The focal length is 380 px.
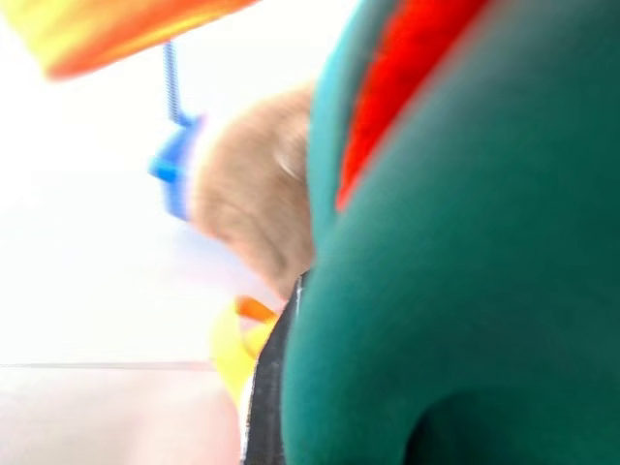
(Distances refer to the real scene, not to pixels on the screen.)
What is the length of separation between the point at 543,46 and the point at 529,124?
10mm

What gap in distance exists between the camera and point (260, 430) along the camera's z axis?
0.199ft

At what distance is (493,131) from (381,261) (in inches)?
0.89

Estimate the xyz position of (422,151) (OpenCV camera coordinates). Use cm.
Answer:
(1.7, -1.1, 5.4)

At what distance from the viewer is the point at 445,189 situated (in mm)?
52

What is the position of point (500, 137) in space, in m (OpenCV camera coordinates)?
(0.025, -0.012, 0.049)

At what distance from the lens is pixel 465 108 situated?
0.165ft

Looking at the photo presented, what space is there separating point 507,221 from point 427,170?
12mm

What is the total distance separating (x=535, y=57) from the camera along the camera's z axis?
47 millimetres

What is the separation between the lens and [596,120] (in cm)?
4.6

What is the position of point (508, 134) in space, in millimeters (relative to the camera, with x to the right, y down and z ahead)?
(26, -13, 49)

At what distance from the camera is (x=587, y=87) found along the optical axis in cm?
4.5

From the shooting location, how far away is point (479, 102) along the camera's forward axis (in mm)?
49

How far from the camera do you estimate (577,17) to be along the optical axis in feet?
0.155

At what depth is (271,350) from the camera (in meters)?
0.071
